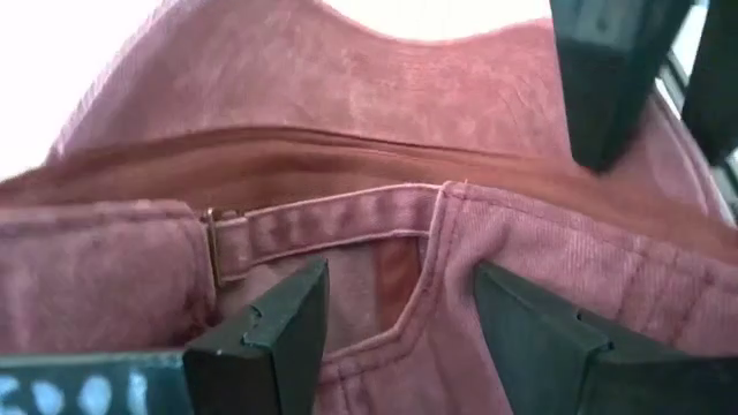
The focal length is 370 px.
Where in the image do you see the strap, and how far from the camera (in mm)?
(324,225), 118 mm

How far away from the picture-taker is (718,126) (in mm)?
106

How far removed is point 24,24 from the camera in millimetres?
164

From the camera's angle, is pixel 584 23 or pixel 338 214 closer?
pixel 584 23

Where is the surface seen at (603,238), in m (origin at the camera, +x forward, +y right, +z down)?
(0.103, 0.064, 0.007)

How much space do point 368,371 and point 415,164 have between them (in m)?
0.071

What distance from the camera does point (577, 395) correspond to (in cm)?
6.3

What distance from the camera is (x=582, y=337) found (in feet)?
0.211

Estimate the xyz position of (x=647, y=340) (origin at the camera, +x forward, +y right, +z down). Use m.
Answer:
(0.064, 0.047, 0.022)

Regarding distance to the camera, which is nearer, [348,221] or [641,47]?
[641,47]

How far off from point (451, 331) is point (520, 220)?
3.8 cm

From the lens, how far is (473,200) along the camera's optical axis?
0.112m

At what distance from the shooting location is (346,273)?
0.116 meters

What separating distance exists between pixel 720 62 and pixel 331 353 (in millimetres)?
138

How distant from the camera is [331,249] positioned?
0.388 ft

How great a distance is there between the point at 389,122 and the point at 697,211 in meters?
0.101

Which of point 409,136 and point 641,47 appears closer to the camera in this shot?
point 641,47

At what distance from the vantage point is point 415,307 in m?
0.111
